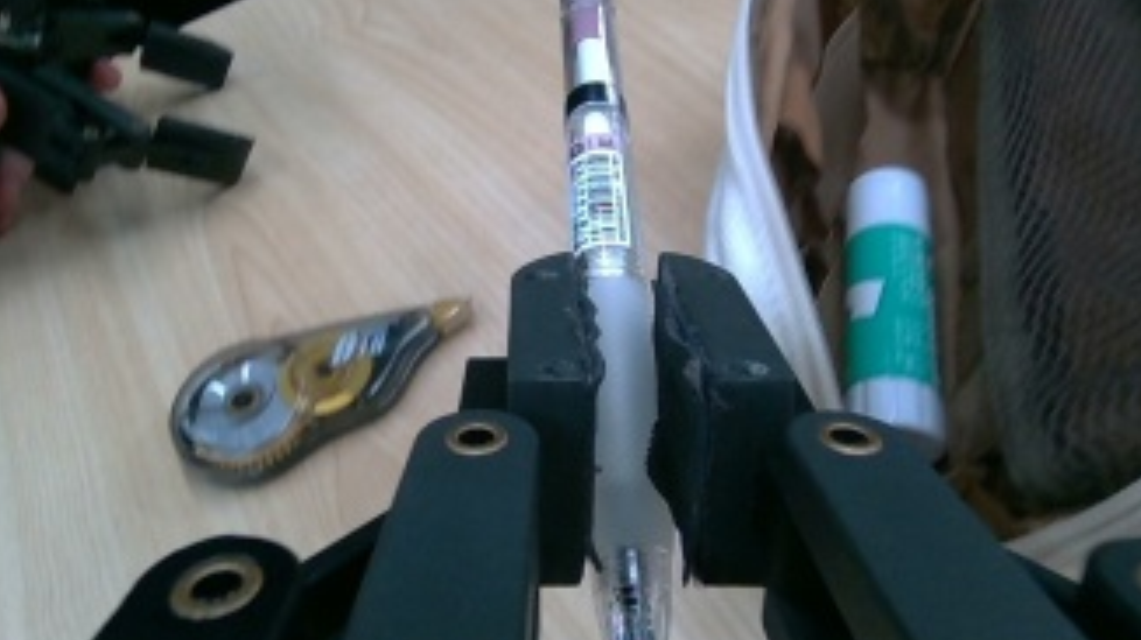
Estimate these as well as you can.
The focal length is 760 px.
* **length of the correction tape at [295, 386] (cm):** 10
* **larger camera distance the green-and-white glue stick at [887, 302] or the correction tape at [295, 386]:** correction tape
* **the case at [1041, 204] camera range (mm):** 190
